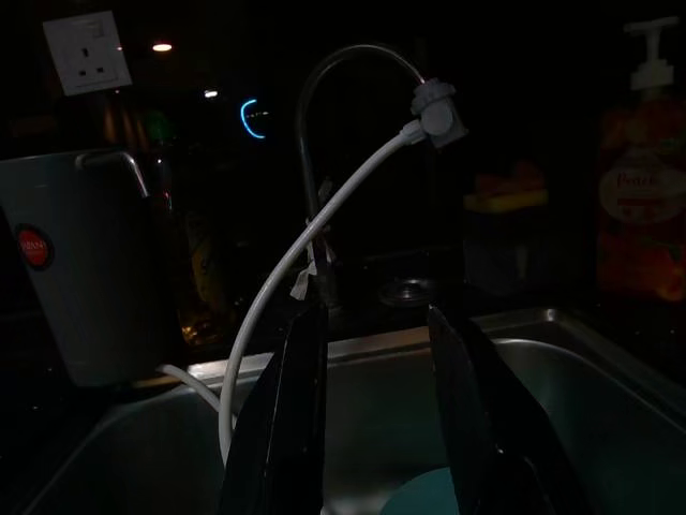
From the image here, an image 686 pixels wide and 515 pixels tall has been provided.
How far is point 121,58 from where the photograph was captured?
51.8cm

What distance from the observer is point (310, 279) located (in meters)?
0.531

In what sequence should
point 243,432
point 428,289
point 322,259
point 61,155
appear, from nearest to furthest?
point 243,432 < point 61,155 < point 322,259 < point 428,289

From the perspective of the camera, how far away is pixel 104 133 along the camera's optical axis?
54.7cm

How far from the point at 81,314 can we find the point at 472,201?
446 mm

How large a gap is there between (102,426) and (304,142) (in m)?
0.363

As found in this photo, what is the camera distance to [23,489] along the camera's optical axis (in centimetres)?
35.4

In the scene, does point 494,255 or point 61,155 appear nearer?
point 61,155

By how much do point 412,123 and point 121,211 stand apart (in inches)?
11.68

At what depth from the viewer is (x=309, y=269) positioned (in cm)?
51.2

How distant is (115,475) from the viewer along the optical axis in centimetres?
42.9

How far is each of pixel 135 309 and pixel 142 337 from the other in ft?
0.106

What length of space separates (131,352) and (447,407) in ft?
1.483

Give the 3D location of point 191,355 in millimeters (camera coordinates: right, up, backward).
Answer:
(-176, -123, -511)

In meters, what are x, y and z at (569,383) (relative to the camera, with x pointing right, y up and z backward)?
(0.231, -0.136, -0.444)

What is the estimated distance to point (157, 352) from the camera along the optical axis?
1.582 ft

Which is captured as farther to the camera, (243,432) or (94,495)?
(94,495)

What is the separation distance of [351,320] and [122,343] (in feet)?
0.821

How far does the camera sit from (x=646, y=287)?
45.4 centimetres

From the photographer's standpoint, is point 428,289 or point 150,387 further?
point 428,289

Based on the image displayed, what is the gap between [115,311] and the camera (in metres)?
0.444

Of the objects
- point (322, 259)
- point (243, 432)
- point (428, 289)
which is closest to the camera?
point (243, 432)

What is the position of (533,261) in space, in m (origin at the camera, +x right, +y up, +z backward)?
(0.227, -0.014, -0.520)
